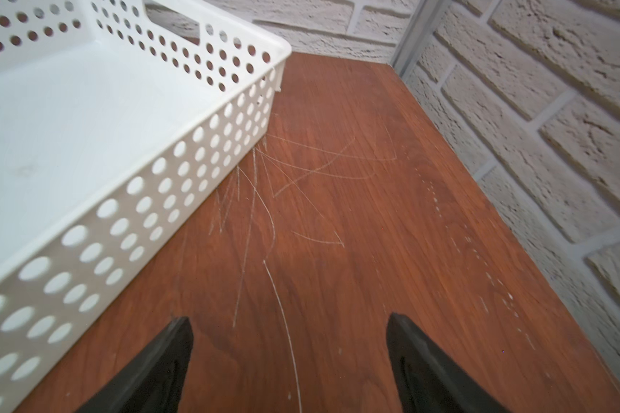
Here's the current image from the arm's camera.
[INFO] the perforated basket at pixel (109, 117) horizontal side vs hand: left
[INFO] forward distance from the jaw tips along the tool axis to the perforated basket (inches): 6.1
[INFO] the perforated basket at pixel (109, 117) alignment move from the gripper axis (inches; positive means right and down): [-6.4, -1.9]
